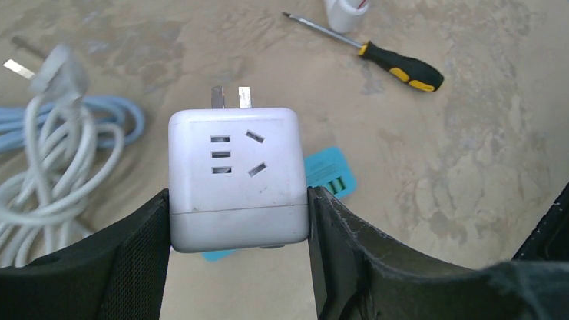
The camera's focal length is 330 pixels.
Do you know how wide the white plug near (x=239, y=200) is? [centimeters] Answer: Around 5.3 centimeters
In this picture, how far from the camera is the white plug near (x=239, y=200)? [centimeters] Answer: Around 12.6 centimeters
